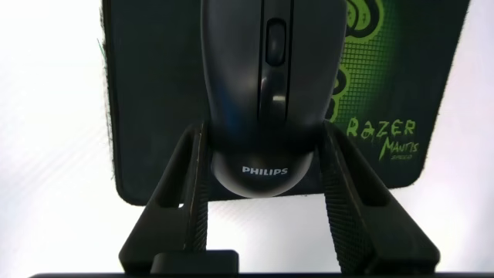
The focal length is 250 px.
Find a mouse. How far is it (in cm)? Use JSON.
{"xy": [273, 39], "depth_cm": 9.2}
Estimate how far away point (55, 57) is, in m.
0.15
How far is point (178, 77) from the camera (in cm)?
17.0
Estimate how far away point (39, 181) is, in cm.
16.9
